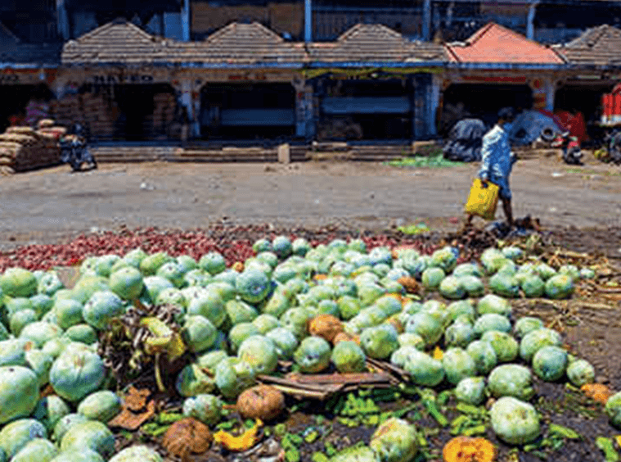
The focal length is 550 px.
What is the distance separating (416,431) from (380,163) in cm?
1767

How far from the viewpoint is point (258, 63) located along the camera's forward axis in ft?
68.8

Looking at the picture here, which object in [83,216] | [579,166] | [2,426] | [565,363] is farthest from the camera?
[579,166]

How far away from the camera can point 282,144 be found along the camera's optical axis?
20.9 metres

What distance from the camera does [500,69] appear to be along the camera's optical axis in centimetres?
2245

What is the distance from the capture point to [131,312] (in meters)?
3.01

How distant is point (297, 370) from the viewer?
320 cm

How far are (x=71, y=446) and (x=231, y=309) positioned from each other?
1359 mm

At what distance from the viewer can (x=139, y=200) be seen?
459 inches

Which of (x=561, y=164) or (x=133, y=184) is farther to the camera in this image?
(x=561, y=164)

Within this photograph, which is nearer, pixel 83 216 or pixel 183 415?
pixel 183 415

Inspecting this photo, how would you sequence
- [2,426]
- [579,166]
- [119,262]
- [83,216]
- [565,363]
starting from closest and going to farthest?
[2,426] < [565,363] < [119,262] < [83,216] < [579,166]

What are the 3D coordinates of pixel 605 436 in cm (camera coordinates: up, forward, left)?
(-103, 277, -148)

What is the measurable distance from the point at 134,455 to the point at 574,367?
2498 mm

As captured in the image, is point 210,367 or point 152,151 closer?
point 210,367

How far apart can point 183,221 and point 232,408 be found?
6591 millimetres

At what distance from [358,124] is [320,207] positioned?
13.7m

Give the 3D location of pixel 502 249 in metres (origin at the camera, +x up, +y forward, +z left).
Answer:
(-0.21, 6.40, -2.23)

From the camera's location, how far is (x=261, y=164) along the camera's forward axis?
778 inches

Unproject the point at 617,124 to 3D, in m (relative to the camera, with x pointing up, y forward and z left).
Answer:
(3.55, 18.34, -10.20)

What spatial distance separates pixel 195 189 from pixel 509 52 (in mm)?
15972

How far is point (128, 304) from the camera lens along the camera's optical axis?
3459 mm

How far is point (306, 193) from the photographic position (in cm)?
1267
